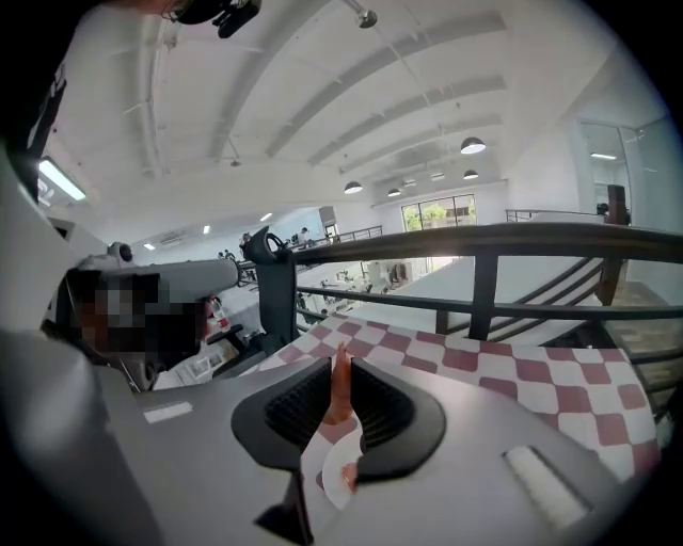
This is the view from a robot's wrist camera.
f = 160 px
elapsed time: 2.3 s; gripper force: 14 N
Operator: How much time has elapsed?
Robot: The elapsed time is 2.3 s.
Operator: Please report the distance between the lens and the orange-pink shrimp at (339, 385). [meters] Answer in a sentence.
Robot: The camera's distance to the orange-pink shrimp at (339, 385) comes out to 0.099 m.
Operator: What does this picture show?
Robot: It shows a gripper's view of a pinkish-orange item held over a table beside a railing in a large, bright indoor space.
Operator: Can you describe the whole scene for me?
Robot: A gripper with two black, ridged fingers is holding a pinkish-orange item above a white plate on a checked cloth. Behind it is a dark railing that overlooks a lower floor. The room is bright, with a high white ceiling and hanging lamps.
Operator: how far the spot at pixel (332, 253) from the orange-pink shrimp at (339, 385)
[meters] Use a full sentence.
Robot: The vector from the spot at pixel (332, 253) to the orange-pink shrimp at (339, 385) has a length of 0.569 m.
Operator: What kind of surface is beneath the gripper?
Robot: A red and white checked cloth
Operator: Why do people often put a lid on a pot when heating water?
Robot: A lid keeps heat in, so the water boils sooner.
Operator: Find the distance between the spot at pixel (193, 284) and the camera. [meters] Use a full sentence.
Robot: The distance from the camera to the spot at pixel (193, 284) is 0.088 m.
